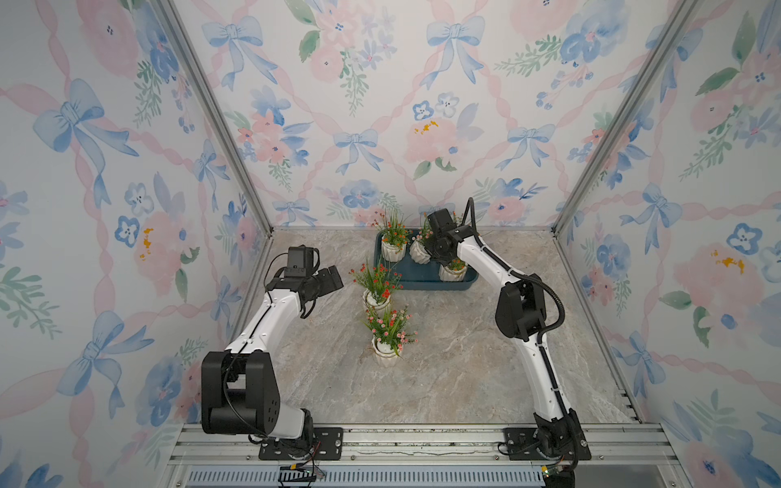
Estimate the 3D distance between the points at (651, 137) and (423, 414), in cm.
96.5
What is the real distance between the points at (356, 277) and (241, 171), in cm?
54.2
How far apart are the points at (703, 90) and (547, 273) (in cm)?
61.6
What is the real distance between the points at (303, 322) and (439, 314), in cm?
43.8
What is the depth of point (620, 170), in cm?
93.9
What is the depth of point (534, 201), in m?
1.174
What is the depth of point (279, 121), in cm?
93.5
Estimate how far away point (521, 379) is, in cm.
86.5
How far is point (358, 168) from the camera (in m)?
1.062
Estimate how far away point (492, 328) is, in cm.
96.5
